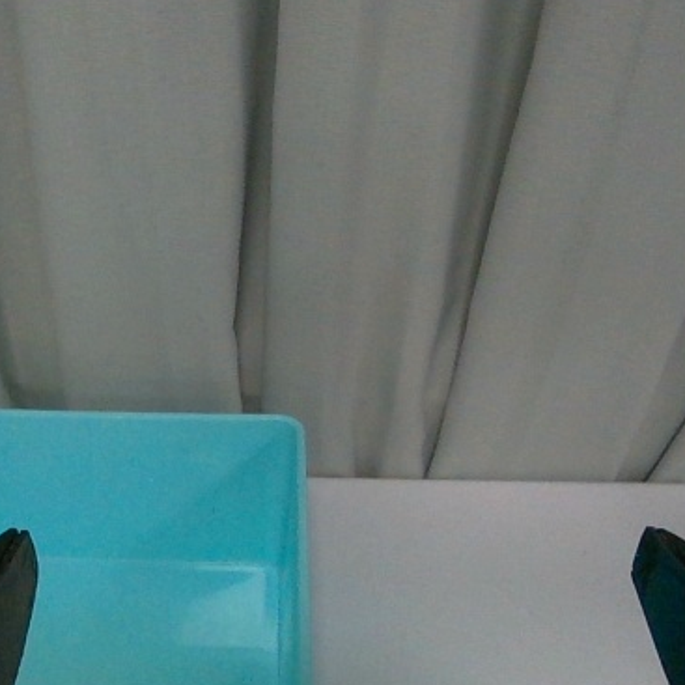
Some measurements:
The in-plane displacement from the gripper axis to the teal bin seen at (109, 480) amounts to 9.0 cm to the left and 18.5 cm down.
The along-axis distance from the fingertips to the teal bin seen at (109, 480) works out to 25.1 cm.
